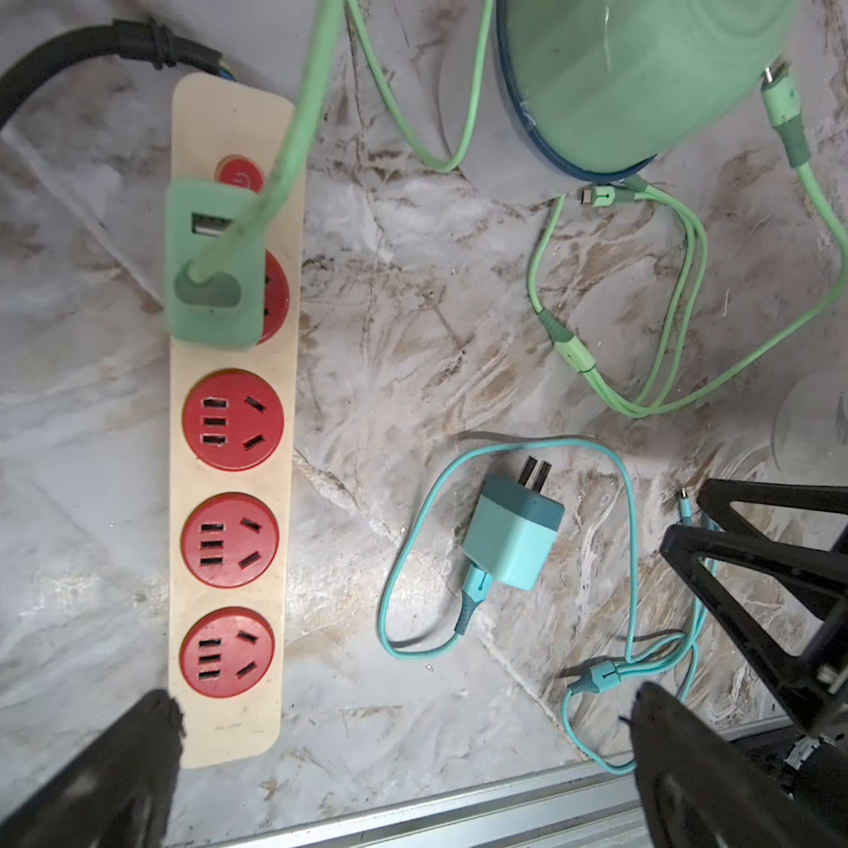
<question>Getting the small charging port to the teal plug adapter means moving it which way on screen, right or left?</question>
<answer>right</answer>
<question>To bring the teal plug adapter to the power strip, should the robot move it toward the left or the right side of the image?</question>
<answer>left</answer>
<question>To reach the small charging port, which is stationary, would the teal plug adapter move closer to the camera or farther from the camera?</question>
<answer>closer</answer>
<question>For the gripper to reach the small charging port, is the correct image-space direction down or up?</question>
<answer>up</answer>
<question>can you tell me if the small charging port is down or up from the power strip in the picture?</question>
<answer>up</answer>
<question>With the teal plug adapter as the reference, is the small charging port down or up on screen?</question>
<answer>up</answer>
